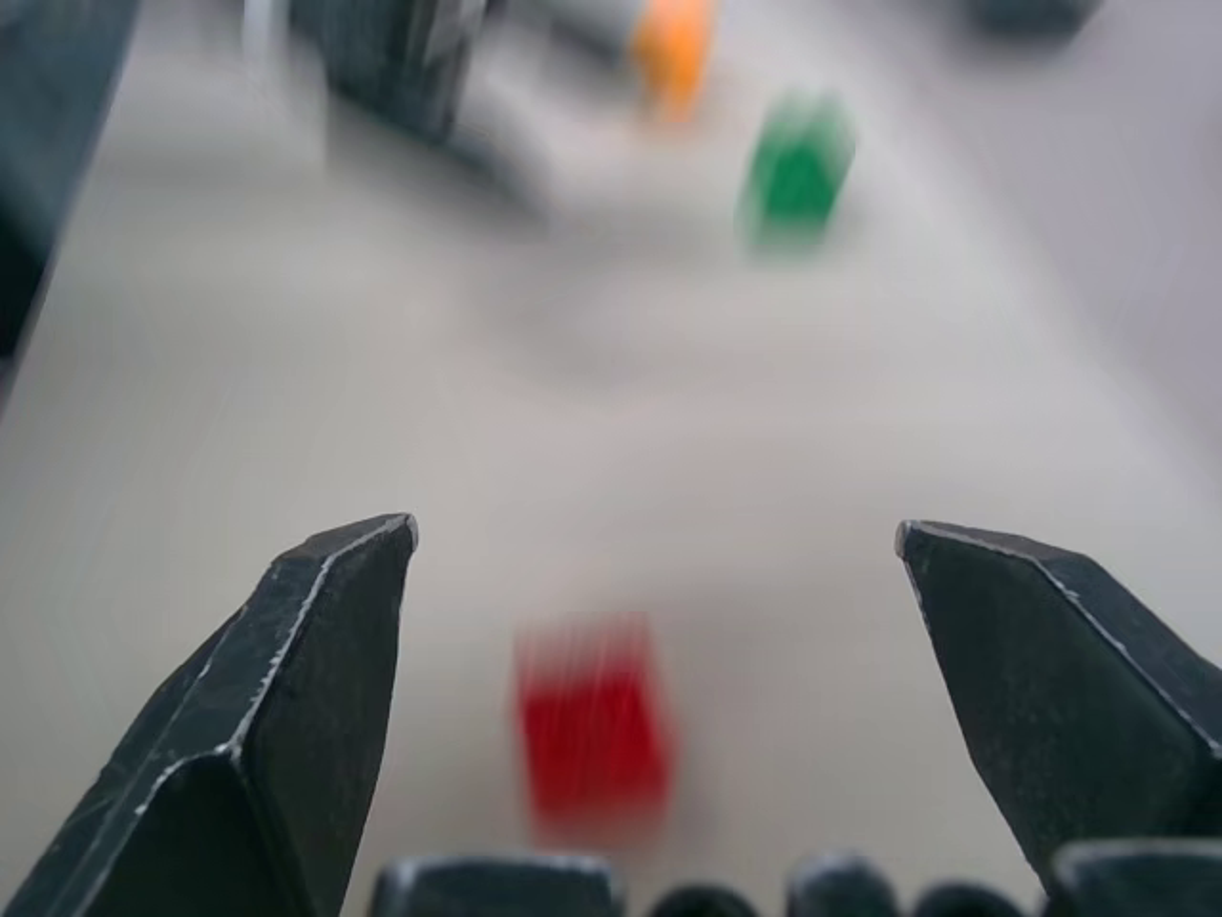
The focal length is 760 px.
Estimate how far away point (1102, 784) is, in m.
0.066
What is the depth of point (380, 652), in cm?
8.5
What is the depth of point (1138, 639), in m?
0.065
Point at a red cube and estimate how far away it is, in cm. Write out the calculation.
Pixel: (596, 736)
Endpoints: (523, 735), (663, 716)
Apparent size = √((663 − 523)² + (735 − 716)²) = 141 px
True size ≈ 2.8 cm
Depth = focal length × true size / apparent size = 760 × 2.8 / 141 = 15.1 cm
